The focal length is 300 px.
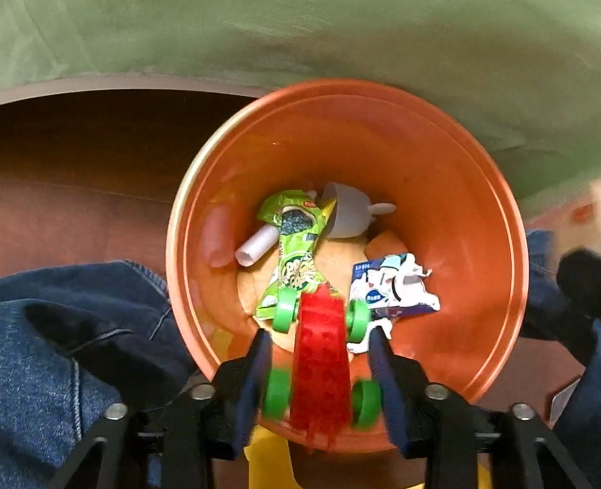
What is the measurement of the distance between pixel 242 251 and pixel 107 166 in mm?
345

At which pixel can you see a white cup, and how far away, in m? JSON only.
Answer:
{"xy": [351, 211], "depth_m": 0.298}

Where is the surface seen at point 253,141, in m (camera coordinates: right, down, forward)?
(-0.032, -0.068, 0.187)

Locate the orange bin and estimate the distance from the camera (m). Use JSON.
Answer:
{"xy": [504, 260], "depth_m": 0.185}

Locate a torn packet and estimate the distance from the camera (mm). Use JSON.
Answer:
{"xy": [392, 284], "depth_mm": 273}

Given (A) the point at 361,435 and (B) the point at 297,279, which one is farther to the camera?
(B) the point at 297,279

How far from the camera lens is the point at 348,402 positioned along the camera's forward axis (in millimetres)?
90

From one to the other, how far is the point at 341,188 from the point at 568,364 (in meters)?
0.758

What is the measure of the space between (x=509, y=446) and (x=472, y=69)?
0.574ft

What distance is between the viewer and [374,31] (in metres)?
0.123

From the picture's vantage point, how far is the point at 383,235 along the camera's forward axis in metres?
0.318

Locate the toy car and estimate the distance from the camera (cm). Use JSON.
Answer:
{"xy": [322, 357], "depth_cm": 10.3}

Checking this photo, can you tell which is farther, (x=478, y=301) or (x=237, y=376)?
(x=478, y=301)

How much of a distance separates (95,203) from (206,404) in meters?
0.487

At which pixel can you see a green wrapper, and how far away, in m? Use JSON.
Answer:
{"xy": [297, 250], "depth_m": 0.261}

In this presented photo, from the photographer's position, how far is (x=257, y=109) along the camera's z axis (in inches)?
6.37

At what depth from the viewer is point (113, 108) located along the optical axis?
17.04 inches

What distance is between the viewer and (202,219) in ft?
0.589

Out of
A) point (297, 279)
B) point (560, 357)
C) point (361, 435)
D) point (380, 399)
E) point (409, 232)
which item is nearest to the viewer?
point (380, 399)

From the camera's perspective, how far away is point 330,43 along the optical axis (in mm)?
140

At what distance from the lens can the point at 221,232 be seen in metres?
0.232

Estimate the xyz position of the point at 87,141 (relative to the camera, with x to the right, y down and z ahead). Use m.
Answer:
(-0.399, -0.197, 0.428)
